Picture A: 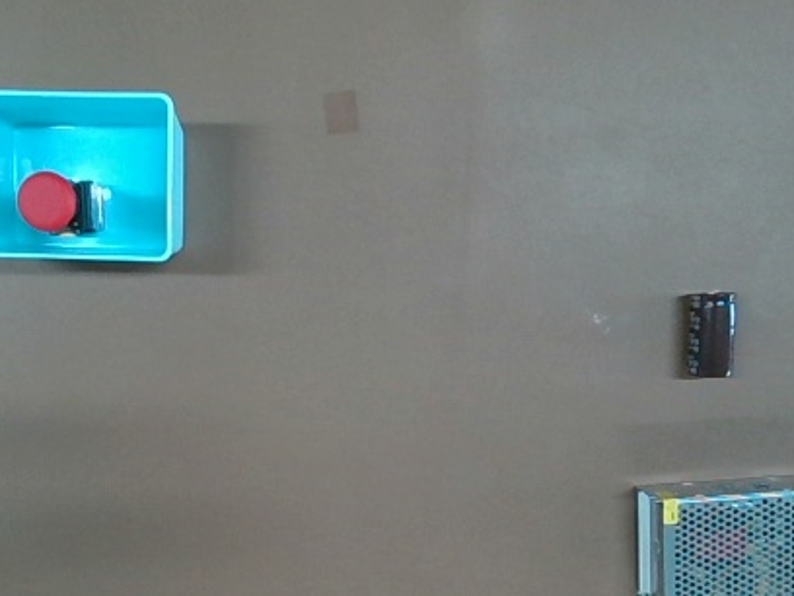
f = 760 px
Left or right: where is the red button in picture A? left
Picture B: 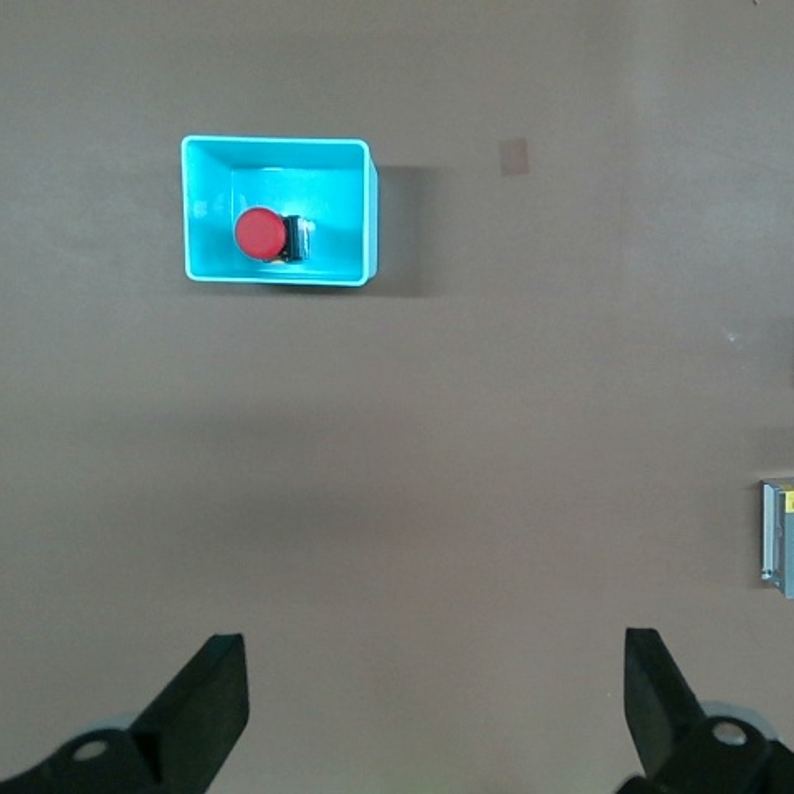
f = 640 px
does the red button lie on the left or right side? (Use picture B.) left
